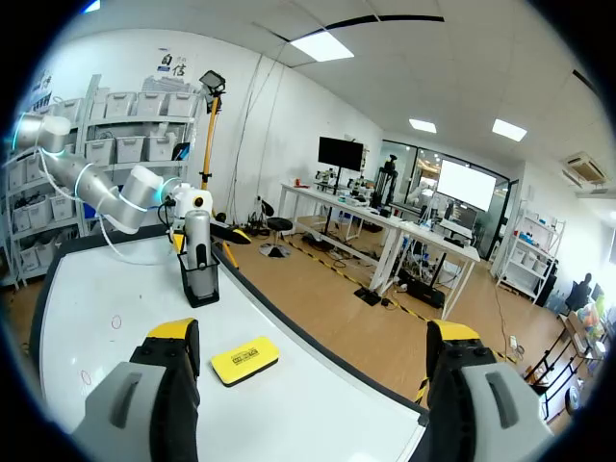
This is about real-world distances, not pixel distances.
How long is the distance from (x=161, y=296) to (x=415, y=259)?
111.89 inches

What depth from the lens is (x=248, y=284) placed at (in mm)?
486

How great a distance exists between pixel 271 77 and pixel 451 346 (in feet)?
10.67

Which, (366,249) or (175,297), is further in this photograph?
(366,249)

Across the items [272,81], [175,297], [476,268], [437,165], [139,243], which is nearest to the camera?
[175,297]

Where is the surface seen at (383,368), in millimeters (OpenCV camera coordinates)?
(464, 872, 1072)

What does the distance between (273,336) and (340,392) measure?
16.3 cm

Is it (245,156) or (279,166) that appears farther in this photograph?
(279,166)

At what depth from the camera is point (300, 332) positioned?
378mm

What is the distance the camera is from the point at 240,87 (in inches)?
77.98

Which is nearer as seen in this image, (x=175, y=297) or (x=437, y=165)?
(x=175, y=297)

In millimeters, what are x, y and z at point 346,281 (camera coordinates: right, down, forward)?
(340, 473, 2044)

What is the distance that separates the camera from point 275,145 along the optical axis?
2791 millimetres

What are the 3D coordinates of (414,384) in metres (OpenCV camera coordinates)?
(0.658, 0.966, 0.930)

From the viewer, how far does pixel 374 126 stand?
471.9 centimetres

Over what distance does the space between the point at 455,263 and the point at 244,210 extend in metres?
3.73

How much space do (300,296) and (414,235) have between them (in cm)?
108.9

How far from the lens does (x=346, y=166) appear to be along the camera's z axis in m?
2.44

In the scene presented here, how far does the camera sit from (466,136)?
307.1 cm

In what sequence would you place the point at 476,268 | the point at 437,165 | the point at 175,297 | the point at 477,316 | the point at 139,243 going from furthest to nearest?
the point at 437,165 → the point at 476,268 → the point at 477,316 → the point at 139,243 → the point at 175,297

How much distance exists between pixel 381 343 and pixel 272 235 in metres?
2.01

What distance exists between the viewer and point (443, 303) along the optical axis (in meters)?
1.78

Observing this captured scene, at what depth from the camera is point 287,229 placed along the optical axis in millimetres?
2165
